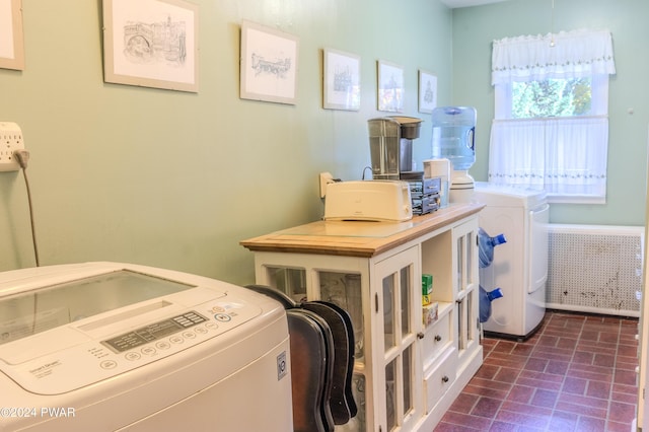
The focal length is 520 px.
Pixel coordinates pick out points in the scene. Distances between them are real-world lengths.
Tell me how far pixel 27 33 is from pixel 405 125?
5.65 feet

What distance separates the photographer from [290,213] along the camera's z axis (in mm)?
2365

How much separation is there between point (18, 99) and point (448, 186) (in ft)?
7.19

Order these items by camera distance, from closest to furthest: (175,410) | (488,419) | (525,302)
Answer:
(175,410) < (488,419) < (525,302)

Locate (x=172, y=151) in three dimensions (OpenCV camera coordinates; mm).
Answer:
(-509, -216, 1755)

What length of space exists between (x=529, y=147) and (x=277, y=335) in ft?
12.0

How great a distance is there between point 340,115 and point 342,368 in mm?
1512

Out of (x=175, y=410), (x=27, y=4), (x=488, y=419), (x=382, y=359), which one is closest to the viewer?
(x=175, y=410)

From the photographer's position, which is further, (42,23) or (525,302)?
(525,302)

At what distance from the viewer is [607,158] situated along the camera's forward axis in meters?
3.91

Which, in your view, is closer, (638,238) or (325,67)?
(325,67)

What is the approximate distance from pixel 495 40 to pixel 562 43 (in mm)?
514

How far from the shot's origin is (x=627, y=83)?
12.5 feet

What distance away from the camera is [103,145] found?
153 centimetres

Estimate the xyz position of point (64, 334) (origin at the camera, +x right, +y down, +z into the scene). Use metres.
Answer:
(-0.40, 0.18, 0.81)

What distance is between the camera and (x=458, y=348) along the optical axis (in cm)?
288

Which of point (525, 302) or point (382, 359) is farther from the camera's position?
point (525, 302)

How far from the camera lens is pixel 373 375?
184cm

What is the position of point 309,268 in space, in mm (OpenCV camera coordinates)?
(-53, 188, 1876)

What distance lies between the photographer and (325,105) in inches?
101

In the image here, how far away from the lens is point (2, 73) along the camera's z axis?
129 centimetres

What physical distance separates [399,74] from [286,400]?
2727mm

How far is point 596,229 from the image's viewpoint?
3.90m
